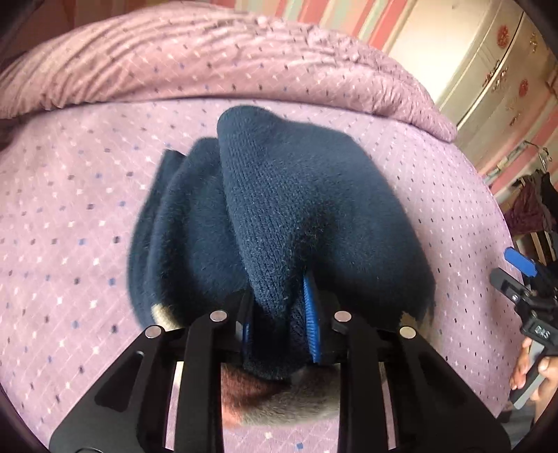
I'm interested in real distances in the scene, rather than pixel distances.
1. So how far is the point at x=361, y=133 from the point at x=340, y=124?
5.7 centimetres
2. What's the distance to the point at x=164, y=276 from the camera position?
11.6 centimetres
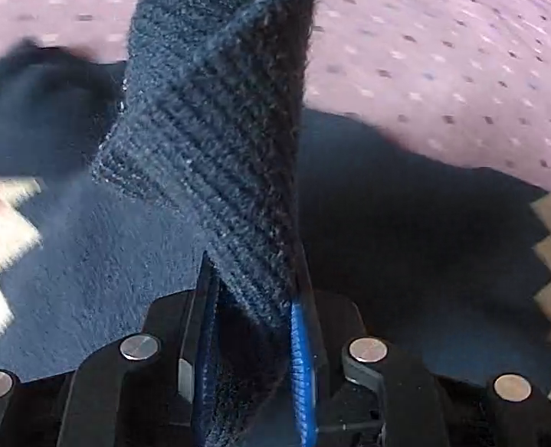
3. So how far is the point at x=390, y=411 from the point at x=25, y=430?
5.7 centimetres
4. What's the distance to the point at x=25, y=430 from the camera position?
6.5 centimetres
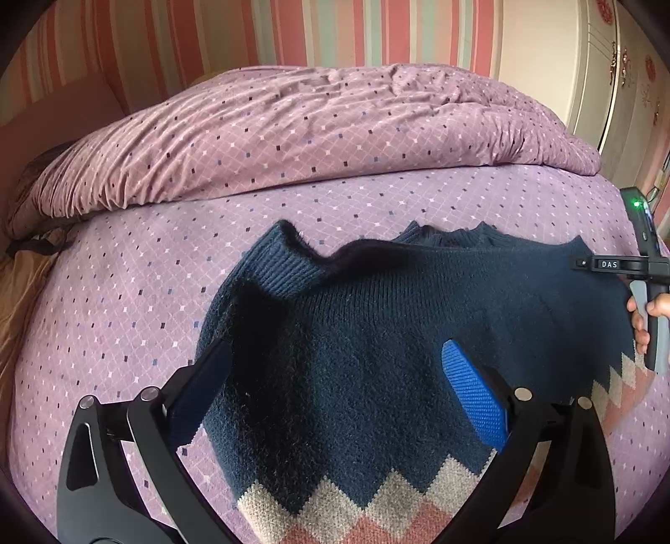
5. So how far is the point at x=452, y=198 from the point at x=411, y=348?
30.0 centimetres
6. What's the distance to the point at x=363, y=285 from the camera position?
22.5 centimetres
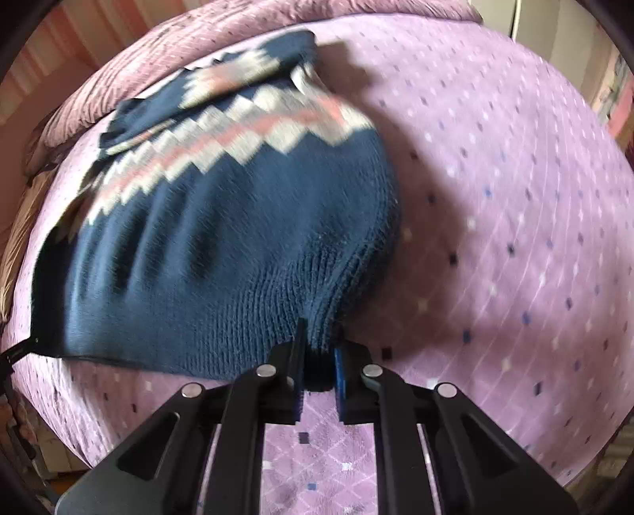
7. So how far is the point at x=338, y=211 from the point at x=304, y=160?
6.4 centimetres
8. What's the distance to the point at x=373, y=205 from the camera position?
13.8 centimetres
